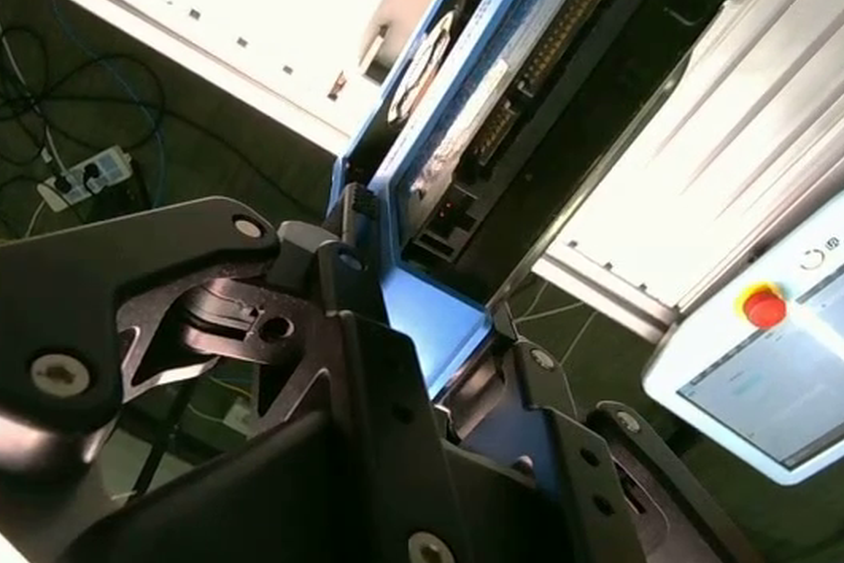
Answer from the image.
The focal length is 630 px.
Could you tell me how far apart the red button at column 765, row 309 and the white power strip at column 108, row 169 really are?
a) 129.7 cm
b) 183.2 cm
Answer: a)
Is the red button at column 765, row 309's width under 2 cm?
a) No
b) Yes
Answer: a)
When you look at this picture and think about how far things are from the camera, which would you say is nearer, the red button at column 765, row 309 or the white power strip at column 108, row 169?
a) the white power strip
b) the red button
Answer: b)
